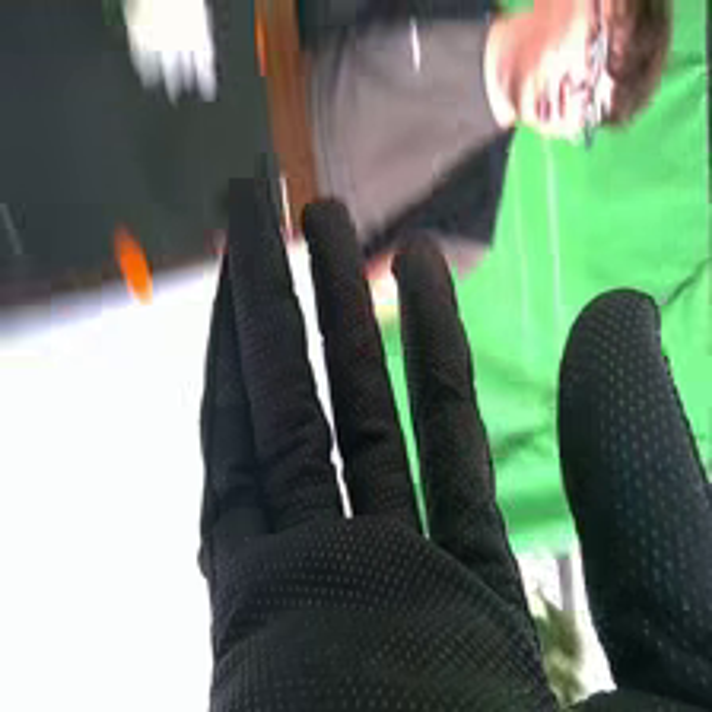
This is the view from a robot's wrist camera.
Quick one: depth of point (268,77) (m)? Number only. 0.409
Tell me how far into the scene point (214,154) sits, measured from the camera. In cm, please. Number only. 28.9
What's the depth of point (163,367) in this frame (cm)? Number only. 21.6
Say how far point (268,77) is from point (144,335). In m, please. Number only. 0.269
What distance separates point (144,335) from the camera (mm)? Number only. 204
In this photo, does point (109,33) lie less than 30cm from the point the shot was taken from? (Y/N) Y
